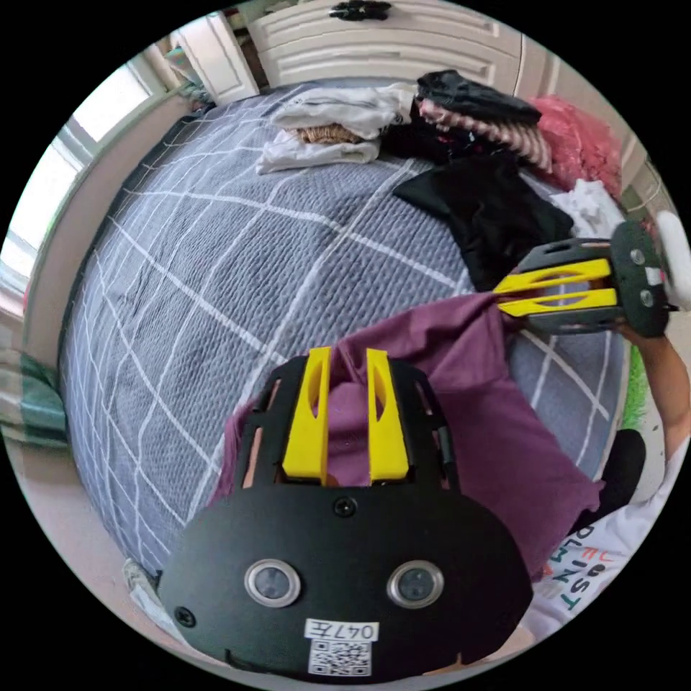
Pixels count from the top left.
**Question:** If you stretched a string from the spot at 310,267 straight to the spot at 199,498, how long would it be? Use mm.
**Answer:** about 383mm

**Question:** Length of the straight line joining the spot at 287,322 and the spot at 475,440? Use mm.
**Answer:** about 251mm

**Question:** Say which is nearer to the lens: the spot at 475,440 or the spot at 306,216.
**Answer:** the spot at 475,440

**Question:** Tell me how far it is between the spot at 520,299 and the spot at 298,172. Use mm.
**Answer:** about 396mm

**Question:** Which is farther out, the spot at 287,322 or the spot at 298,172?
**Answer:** the spot at 298,172

